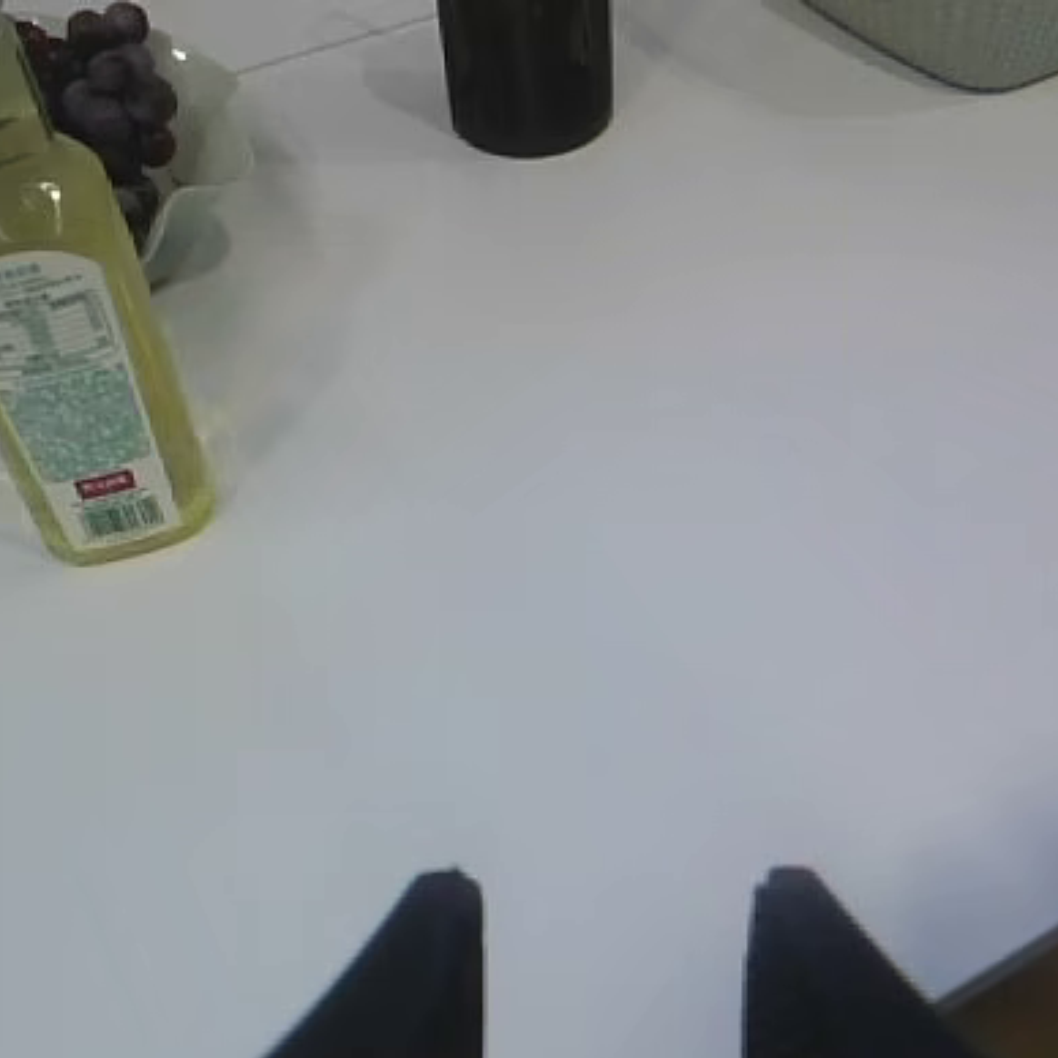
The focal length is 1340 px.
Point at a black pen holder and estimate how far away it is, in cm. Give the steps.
Pixel: (524, 66)
Edges: (445, 80), (612, 80)
Apparent span = 612 − 445 = 167 px
Real span ≈ 7.8 cm
Depth = focal length × real span / apparent span = 1340 × 7.8 / 167 = 62.6 cm
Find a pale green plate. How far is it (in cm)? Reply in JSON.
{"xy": [219, 170], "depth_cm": 56.1}
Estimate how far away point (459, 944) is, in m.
0.10
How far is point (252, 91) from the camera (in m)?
0.69
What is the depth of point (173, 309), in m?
0.57
